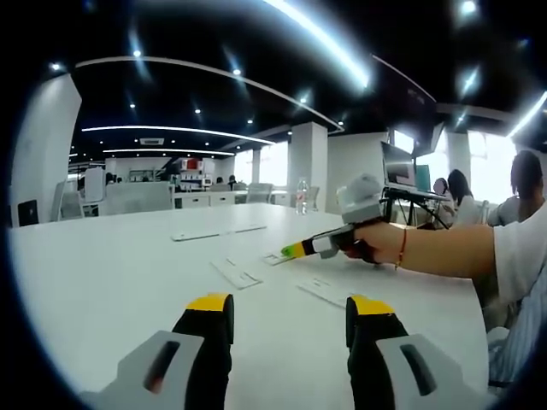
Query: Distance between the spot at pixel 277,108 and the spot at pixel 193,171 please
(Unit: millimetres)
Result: About 3779 millimetres.
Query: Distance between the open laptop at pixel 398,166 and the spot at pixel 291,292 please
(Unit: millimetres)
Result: About 916 millimetres.
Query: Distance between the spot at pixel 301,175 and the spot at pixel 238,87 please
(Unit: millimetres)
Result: About 2616 millimetres.
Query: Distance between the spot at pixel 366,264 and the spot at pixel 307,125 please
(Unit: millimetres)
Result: About 4631 millimetres.
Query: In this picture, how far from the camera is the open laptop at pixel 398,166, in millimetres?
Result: About 820 millimetres.
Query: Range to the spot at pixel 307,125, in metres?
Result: About 4.29 metres.
